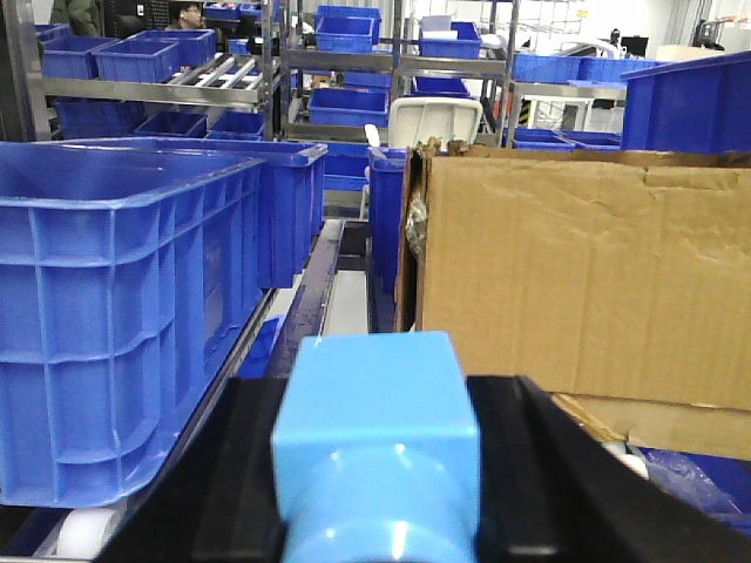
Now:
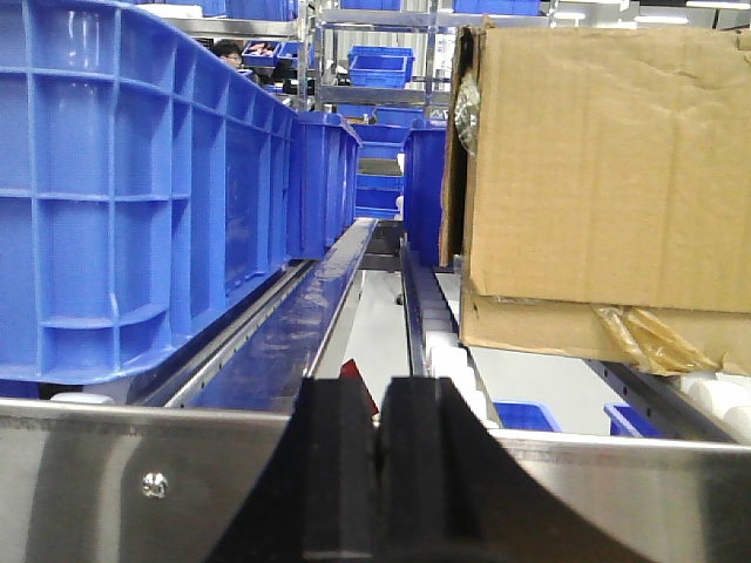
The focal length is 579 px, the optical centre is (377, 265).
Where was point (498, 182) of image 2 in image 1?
[443, 288]
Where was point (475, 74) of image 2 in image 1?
[423, 192]
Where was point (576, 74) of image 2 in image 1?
[509, 200]
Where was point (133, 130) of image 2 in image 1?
[125, 288]
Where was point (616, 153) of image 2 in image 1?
[542, 267]
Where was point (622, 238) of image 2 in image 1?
[546, 337]
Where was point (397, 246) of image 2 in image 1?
[363, 247]
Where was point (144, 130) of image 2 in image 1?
[135, 283]
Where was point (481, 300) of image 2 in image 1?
hidden
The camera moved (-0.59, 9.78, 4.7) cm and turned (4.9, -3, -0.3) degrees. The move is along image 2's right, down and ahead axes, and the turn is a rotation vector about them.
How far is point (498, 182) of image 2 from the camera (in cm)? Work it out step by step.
In image 1: (443, 288)
Lens distortion: small
With the camera's turn undone = (443, 288) rotated by (-4.9, 3, 0.3) degrees = (474, 339)
Disparity in y = 339 - 182 = 157 px
Pixels from centre = 339 - 265 = 74 px
Depth = (focal length × move down - pixels from centre × move ahead) / disparity = (579 × 9.78 - 74 × 4.7) / 157 = (5662.62 - 347.8) / 157 = 5314.82 / 157 = 33.9 cm
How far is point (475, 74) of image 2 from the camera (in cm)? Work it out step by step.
In image 1: (423, 192)
Lens distortion: small
With the camera's turn undone = (423, 192) rotated by (-4.9, 3, 0.3) degrees = (453, 242)
Disparity in y = 242 - 74 = 168 px
Pixels from centre = 242 - 265 = -23 px
Depth = (focal length × move down - pixels from centre × move ahead) / disparity = (579 × 9.78 - (-23) × 4.7) / 168 = (5662.62 - (-108.1)) / 168 = 5770.72 / 168 = 34.3 cm
